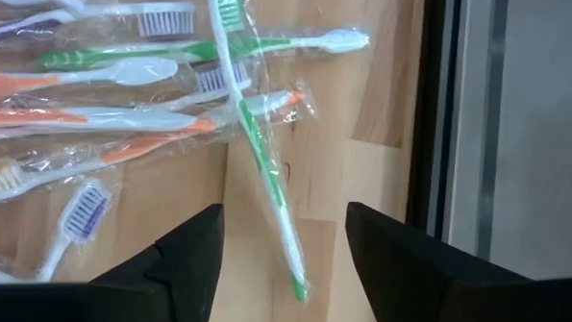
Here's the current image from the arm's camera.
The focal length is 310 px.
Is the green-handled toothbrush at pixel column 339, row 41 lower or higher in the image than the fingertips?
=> higher
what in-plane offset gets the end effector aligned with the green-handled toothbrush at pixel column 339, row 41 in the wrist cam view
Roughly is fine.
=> right: 36 millimetres, up: 60 millimetres
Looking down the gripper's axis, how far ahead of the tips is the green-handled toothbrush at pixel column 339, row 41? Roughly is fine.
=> 110 millimetres
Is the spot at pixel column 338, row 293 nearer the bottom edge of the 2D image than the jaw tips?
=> yes
